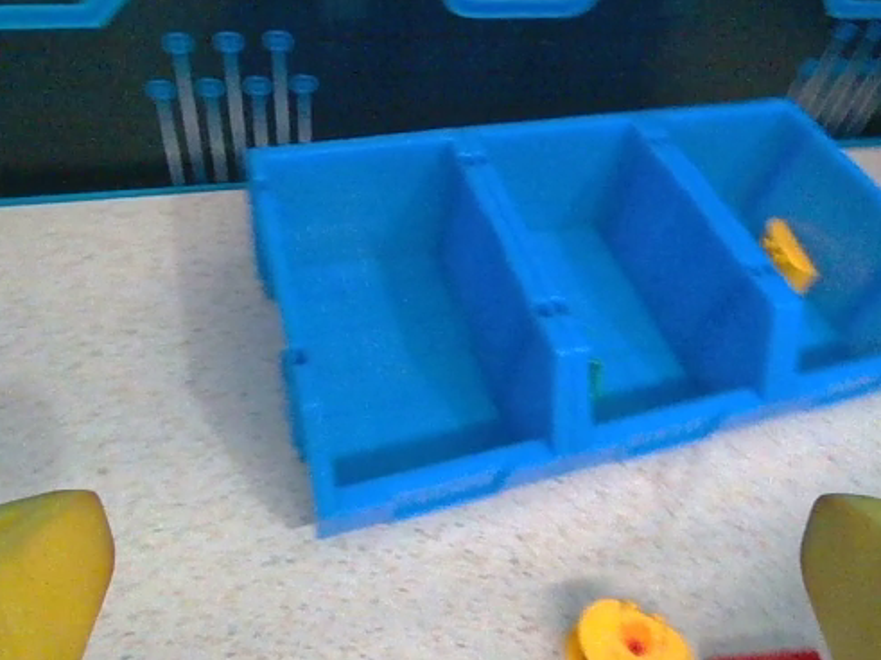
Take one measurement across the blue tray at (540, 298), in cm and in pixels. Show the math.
Actual span: about 25.0 cm
Edge pixels: (574, 119), (647, 450)
Apparent span = sqrt((647 - 574)^2 + (450 - 119)^2) = 339 px
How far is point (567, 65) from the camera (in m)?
0.622
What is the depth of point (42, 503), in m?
0.084
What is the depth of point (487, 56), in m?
0.594
